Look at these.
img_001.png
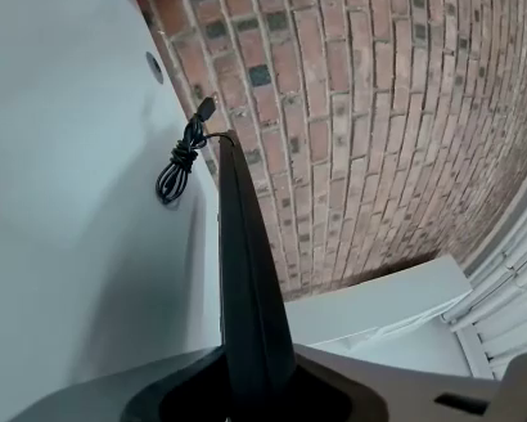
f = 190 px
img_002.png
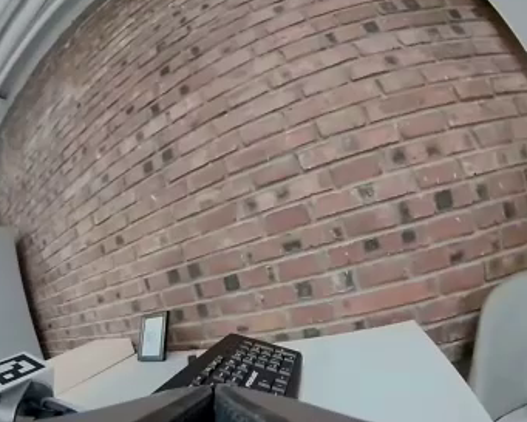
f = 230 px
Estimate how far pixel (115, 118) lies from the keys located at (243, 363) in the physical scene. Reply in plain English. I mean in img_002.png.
The keys located at (243, 363) and pixel (115, 118) are 35.5 in apart.

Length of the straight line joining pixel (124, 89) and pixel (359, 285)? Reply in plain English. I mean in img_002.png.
From pixel (124, 89) to pixel (359, 285) it is 38.9 in.

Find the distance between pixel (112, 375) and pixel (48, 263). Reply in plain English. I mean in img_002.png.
Measured in 3D, the distance from pixel (112, 375) to pixel (48, 263) is 29.8 in.

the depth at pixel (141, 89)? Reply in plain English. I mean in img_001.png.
In camera coordinates, pixel (141, 89) has a depth of 8.5 in.

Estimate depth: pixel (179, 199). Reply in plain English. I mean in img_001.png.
Seen from the camera, pixel (179, 199) lies at a depth of 10.7 in.

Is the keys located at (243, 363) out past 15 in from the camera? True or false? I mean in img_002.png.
False

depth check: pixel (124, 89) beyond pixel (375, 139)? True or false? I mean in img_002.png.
True

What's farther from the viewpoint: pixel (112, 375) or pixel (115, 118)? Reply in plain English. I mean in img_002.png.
Depth comparison of pixel (112, 375) and pixel (115, 118): the farther is pixel (115, 118).

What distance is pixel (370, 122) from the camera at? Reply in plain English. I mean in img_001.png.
Seen from the camera, pixel (370, 122) lies at a depth of 19.1 in.

